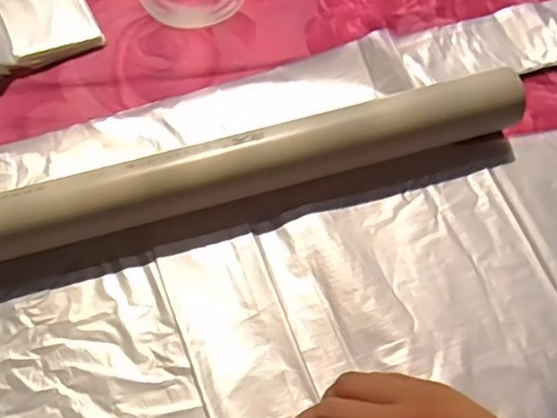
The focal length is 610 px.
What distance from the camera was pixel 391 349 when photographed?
35.1cm

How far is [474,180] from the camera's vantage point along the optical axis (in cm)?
40.5

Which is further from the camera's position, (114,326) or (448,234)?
(448,234)

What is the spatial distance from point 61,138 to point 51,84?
4.8 cm

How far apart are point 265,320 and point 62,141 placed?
0.593 ft

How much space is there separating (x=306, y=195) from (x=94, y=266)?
0.453 feet

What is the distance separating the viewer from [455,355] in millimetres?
353

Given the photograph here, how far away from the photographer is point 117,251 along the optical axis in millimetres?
366

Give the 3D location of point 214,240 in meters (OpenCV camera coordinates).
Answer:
(-0.040, 0.020, 0.376)

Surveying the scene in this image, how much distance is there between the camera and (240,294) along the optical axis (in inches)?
14.17

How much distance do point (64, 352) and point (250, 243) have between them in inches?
4.97

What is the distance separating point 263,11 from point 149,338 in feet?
0.846

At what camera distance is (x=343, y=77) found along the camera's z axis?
43.5 centimetres

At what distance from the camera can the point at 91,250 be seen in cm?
36.3

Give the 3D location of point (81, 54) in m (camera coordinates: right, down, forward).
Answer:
(-0.141, -0.109, 0.438)

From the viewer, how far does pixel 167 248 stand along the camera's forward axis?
0.373 meters

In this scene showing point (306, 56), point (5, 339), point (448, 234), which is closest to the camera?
point (5, 339)

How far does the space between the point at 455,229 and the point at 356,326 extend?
0.302 ft

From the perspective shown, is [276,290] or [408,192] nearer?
[276,290]

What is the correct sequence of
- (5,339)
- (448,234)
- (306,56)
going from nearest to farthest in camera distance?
(5,339) → (448,234) → (306,56)

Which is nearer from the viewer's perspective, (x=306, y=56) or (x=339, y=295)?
(x=339, y=295)

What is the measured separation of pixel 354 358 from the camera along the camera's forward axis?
13.67 inches

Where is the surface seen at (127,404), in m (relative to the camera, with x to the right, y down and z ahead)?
(-0.083, 0.108, 0.327)
